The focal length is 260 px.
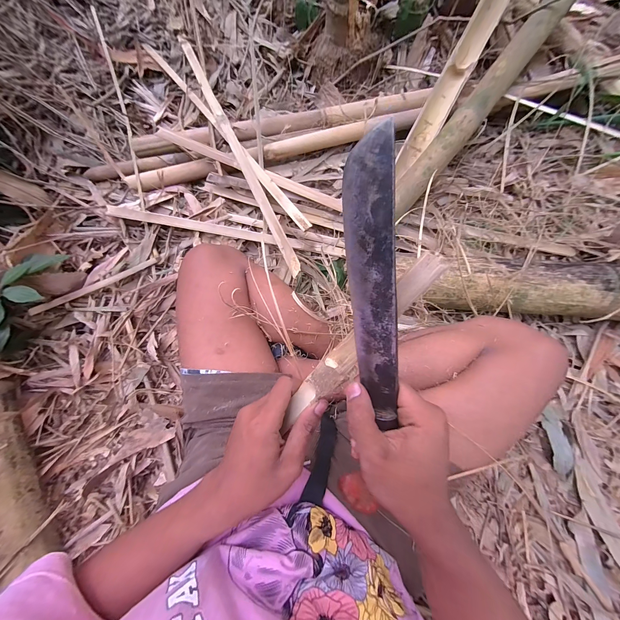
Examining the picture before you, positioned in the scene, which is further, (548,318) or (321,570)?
(548,318)

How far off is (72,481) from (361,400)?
54.4 centimetres

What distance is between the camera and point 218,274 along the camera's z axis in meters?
0.439

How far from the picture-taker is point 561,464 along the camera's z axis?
49.4 centimetres

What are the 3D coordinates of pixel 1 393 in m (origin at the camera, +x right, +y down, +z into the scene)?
(-0.511, 0.138, 0.437)

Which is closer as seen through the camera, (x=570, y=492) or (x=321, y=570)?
(x=321, y=570)

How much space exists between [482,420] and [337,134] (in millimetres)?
717

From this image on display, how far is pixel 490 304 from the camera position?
1.776ft

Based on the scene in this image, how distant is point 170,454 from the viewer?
1.612 ft

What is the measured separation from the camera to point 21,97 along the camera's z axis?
2.233 feet

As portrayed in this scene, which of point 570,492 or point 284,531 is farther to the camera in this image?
point 570,492

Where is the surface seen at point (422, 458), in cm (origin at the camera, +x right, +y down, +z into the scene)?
(8.3, 11.0, 19.6)

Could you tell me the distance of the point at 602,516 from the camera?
1.489ft

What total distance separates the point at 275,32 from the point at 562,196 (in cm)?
98.0

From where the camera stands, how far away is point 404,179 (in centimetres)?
60.0

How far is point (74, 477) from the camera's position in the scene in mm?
450

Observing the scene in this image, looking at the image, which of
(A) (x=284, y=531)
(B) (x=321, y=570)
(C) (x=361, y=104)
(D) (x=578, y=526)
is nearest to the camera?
(B) (x=321, y=570)

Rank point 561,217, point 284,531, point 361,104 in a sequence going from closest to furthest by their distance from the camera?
point 284,531
point 561,217
point 361,104

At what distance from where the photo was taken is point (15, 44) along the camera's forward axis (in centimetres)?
72.3

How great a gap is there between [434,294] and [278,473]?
0.471 metres

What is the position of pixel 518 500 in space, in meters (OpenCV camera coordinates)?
(0.387, 0.353, 0.489)

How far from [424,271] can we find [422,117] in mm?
674

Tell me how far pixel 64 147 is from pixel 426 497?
1097mm
